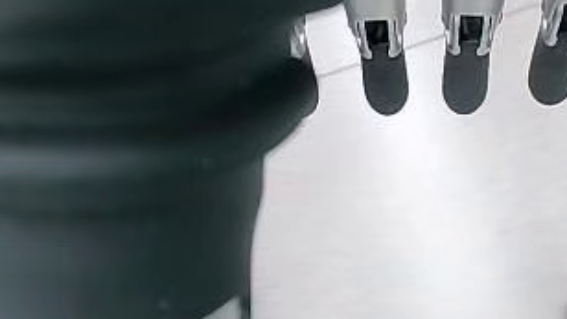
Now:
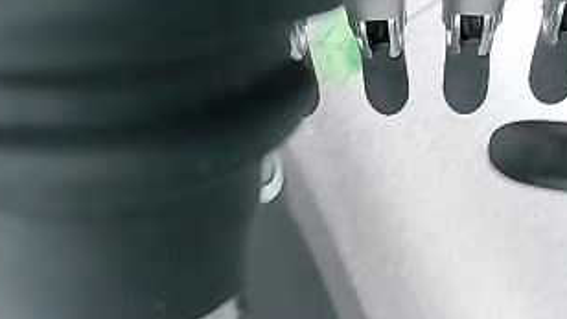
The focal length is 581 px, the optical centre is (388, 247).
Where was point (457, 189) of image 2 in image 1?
[398, 293]
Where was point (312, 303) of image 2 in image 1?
out of view
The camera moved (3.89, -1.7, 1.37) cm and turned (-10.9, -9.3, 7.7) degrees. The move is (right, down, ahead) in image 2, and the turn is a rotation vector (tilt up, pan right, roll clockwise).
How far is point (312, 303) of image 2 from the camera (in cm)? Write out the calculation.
Match in image 1: out of view, so can't triangulate
Estimated depth ≈ 60.4 cm
